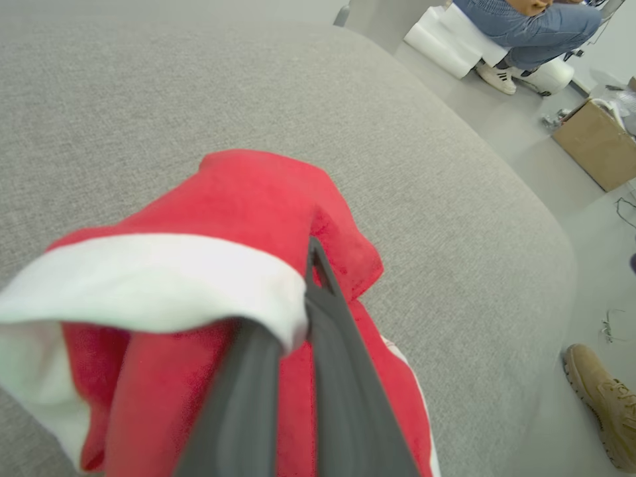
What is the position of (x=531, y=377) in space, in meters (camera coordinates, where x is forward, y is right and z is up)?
(0.265, 0.166, -0.108)

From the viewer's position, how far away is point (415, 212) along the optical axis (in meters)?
0.28

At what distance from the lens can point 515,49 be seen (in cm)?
173.4

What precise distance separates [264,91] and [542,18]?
1.77 m

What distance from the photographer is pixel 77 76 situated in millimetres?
191

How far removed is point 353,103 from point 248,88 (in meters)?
0.12

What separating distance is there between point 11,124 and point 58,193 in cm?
5.4

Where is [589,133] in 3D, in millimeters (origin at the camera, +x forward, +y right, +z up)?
(1681, 1360, 527)

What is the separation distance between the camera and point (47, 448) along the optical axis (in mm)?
103

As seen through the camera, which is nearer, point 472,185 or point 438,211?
point 438,211

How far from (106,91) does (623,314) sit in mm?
1523

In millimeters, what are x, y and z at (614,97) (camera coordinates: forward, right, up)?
(1653, 1474, 700)

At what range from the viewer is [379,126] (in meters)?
0.33

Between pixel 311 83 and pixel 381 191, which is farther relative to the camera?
pixel 311 83

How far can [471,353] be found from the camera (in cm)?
23.5

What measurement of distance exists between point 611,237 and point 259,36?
1.73 meters

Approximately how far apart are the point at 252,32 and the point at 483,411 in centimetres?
39.9

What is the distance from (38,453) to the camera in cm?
10.1

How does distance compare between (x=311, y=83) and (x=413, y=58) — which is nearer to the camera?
(x=311, y=83)

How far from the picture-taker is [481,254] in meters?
0.30

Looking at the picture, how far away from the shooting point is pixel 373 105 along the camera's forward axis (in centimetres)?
35.4

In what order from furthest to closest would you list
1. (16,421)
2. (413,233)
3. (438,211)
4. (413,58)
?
1. (413,58)
2. (438,211)
3. (413,233)
4. (16,421)

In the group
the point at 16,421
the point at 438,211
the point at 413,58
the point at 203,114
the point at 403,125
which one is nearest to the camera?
the point at 16,421
